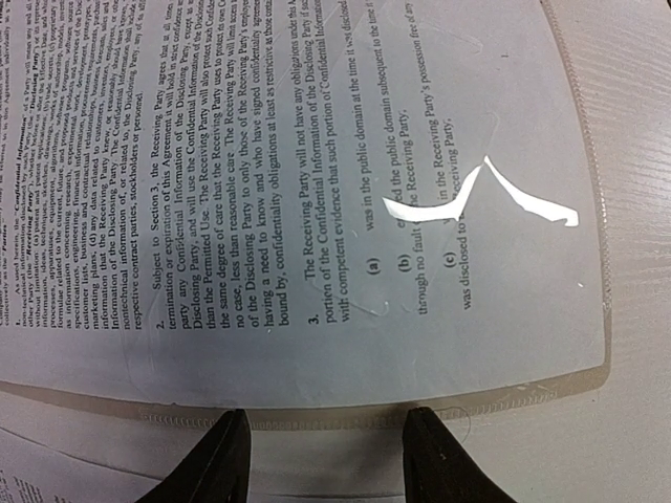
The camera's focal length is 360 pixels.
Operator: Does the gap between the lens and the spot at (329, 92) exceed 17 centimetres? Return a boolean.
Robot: false
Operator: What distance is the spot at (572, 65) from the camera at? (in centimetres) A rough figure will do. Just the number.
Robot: 10
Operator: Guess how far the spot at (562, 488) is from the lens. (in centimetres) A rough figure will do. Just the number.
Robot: 9
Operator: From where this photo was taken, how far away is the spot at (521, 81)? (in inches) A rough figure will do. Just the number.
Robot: 4
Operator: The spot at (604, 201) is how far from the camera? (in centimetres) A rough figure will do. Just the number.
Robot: 9
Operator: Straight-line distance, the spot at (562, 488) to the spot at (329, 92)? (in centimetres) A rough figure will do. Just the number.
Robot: 16
